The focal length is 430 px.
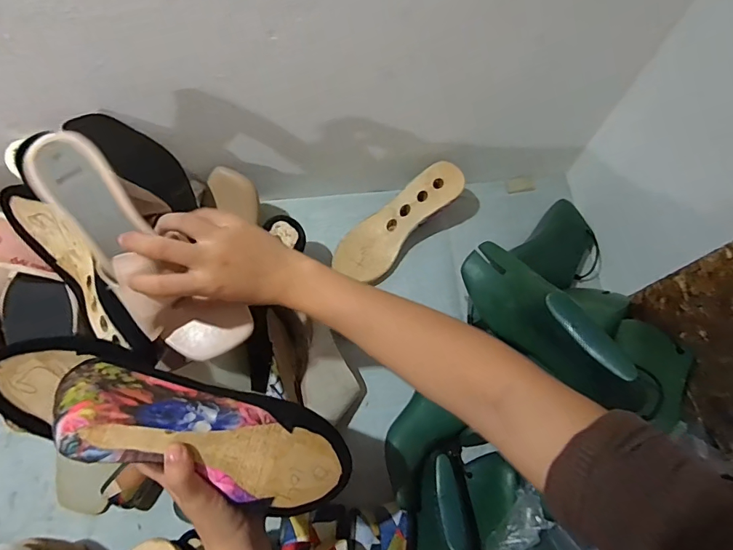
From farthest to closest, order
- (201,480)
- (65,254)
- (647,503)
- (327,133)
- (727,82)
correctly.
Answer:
(327,133)
(65,254)
(727,82)
(201,480)
(647,503)

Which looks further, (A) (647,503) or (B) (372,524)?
(B) (372,524)

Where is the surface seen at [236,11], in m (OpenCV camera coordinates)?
(-0.121, -0.245, 0.399)

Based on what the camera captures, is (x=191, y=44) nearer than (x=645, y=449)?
No

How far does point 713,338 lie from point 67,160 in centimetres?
63.5

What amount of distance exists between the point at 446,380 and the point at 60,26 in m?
0.467

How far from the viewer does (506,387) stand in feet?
0.998

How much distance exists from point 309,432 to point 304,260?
143 millimetres

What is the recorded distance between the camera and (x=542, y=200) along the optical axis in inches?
26.05

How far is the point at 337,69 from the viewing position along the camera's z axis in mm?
472

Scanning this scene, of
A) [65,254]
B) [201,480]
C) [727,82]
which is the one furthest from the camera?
[65,254]

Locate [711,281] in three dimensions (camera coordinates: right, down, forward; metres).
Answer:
(0.343, 0.006, 0.428)

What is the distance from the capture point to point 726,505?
21.2 centimetres

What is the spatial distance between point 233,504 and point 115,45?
1.419 feet

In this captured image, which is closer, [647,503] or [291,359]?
[647,503]

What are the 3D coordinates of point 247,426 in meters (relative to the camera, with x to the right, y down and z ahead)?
(-0.088, 0.112, 0.318)

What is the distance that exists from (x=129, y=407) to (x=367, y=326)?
183 mm

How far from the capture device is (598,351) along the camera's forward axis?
39.9 centimetres

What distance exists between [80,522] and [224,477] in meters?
0.364

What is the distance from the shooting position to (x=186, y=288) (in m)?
0.342

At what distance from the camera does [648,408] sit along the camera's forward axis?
421mm

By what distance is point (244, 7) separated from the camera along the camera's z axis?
15.63 inches

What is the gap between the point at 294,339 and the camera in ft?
1.846
